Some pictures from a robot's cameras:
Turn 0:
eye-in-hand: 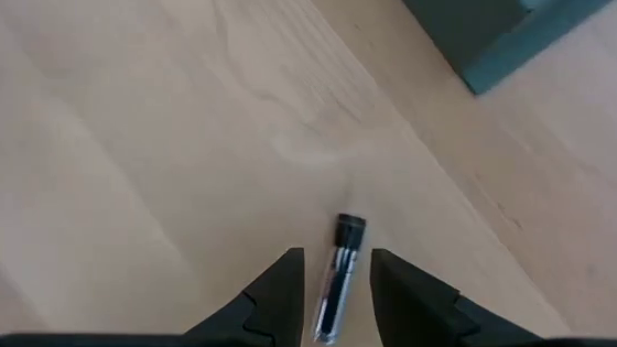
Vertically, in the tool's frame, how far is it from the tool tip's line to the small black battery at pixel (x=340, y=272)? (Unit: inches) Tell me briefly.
Go 0.4 inches down.

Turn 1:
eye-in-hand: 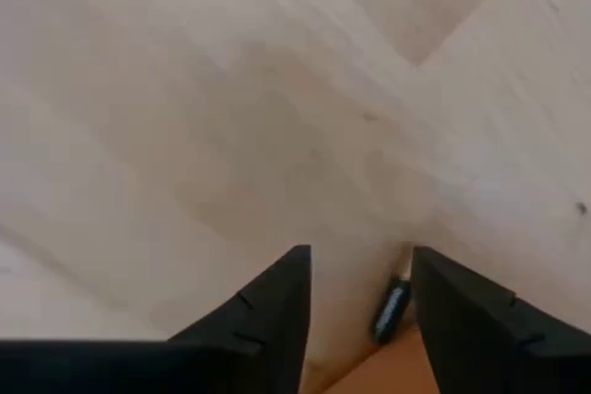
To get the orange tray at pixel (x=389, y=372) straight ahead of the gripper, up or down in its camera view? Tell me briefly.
Down, in the camera frame.

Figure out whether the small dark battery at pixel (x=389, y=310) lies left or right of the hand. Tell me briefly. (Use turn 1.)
Right!

